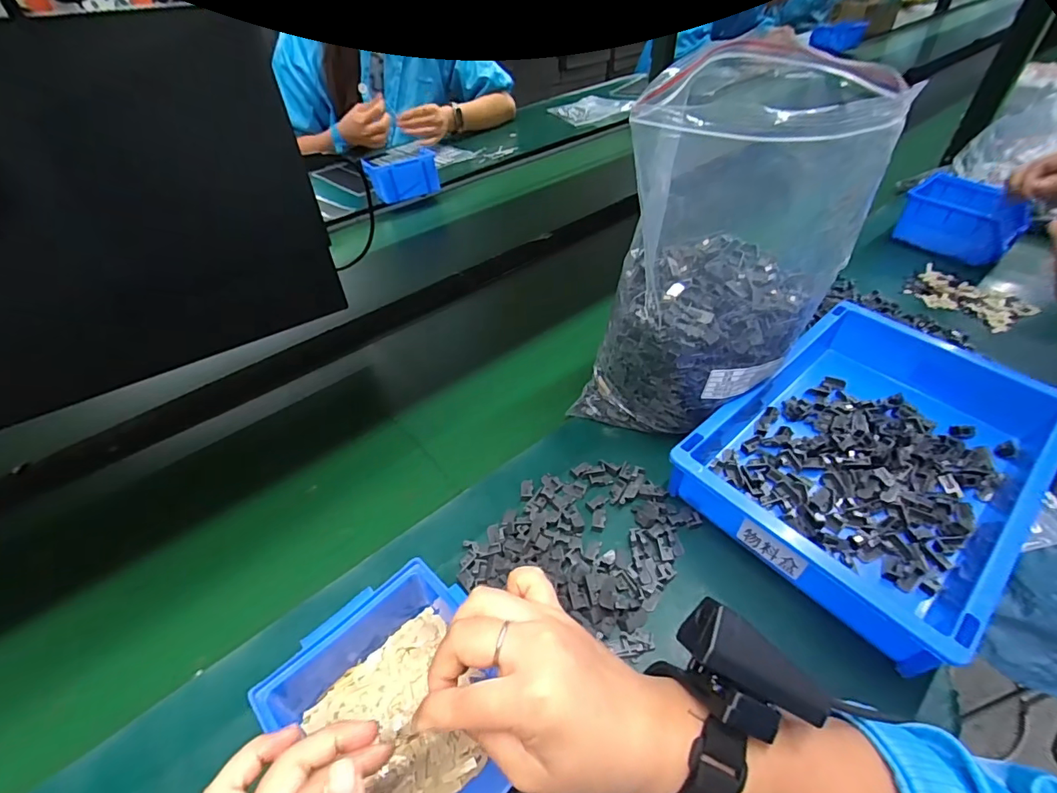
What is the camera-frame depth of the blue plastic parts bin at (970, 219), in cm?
71.4
